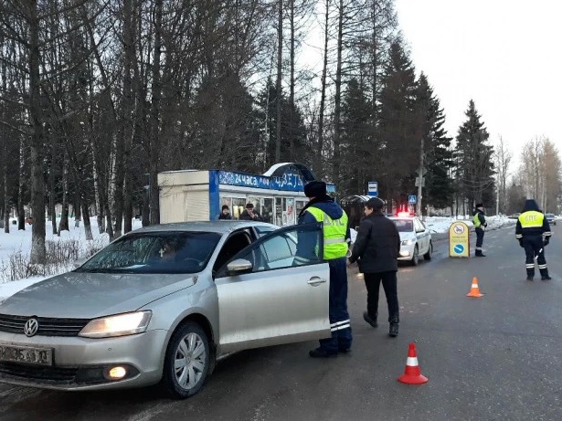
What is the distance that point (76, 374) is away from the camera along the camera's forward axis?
404cm

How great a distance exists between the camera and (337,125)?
3254 cm

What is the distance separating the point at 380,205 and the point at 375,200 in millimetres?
151

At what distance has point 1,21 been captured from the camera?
1368cm

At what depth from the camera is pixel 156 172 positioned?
54.6ft

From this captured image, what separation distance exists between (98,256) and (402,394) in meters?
3.36

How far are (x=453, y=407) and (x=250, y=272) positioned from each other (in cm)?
212

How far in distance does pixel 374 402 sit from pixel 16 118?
20306mm

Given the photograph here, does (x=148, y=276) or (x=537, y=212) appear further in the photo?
(x=537, y=212)

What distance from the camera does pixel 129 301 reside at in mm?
4205

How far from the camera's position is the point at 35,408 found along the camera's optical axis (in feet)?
14.4

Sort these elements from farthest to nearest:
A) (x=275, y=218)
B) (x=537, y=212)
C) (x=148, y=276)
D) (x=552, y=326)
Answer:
(x=275, y=218) → (x=537, y=212) → (x=552, y=326) → (x=148, y=276)

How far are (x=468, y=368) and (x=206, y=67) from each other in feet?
45.4

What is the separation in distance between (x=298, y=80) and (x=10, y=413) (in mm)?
29291

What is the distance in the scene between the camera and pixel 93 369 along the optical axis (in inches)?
158

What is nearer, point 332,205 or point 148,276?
point 148,276

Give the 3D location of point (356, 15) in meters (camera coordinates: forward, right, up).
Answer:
(32.37, 4.56, 11.70)

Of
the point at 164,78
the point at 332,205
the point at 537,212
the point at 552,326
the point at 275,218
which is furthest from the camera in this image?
the point at 275,218

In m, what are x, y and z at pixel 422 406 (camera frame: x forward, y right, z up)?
(4.33, 1.14, -1.58)

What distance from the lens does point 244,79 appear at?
2242 cm

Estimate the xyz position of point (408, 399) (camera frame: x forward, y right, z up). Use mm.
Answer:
(4496, 1061, -1580)

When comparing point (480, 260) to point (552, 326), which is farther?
point (480, 260)

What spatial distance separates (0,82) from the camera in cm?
2488
